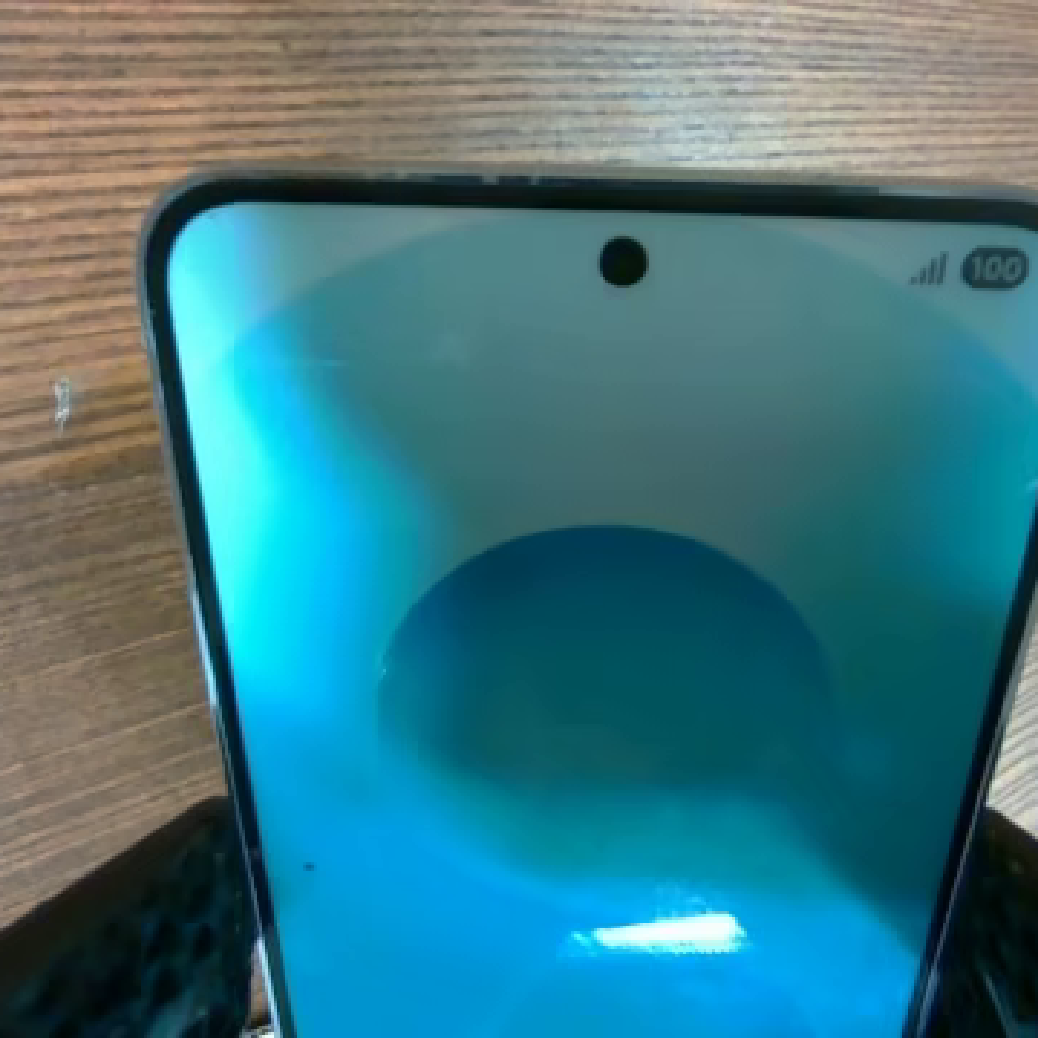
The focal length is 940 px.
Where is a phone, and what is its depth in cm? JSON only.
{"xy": [624, 436], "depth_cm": 7.4}
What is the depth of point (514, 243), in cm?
6.9
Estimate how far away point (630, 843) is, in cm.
9.0
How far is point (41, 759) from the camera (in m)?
0.146
